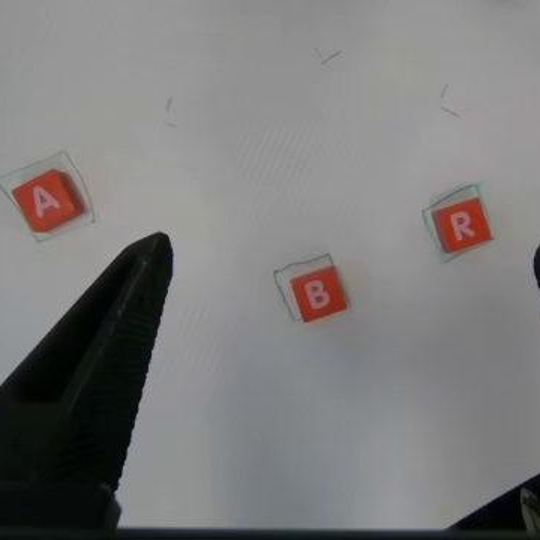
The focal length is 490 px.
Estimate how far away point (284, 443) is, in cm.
33.0
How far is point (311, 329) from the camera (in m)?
0.33
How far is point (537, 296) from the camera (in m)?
0.34
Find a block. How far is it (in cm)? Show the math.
Position in the image: (45, 195)
Endpoints: (24, 213), (73, 187)
Size in pixels = √((73 - 24)² + (213 - 187)²) = 55 px
Real size ≈ 3.4 cm
Depth = focal length × real size / size in pixels = 490 × 3.4 / 55 = 30.3 cm
